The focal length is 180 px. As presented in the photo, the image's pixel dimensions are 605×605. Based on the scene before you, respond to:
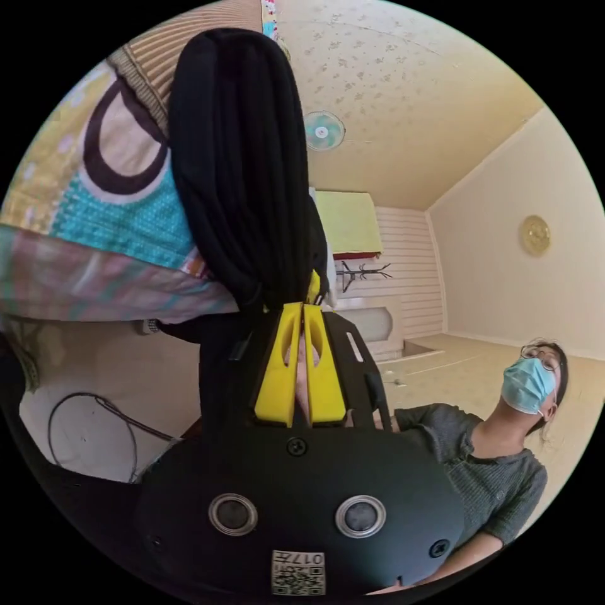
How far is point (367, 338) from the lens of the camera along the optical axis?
2.50m
